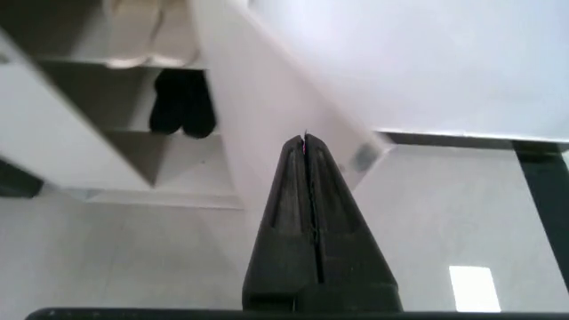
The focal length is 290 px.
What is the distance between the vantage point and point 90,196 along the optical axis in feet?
3.00

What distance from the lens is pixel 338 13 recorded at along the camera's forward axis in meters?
0.53

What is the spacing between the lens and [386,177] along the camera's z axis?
3.161 feet

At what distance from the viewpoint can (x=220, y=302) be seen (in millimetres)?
823

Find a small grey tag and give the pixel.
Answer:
[362,159]
